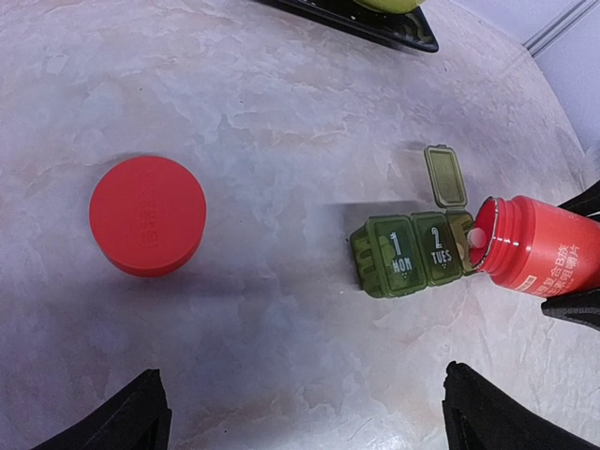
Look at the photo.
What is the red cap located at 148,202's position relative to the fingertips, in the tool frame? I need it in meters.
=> 0.064m to the left, 0.040m up and 0.057m forward
